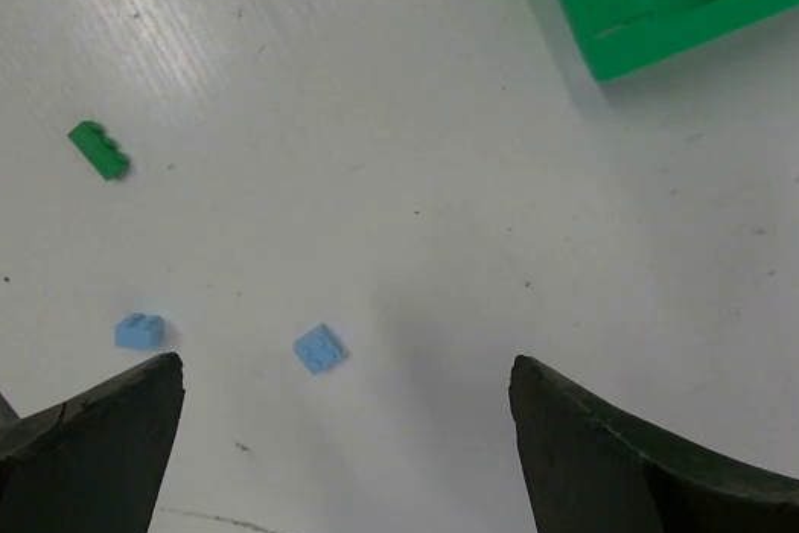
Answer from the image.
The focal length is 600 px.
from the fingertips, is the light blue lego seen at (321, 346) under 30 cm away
Yep
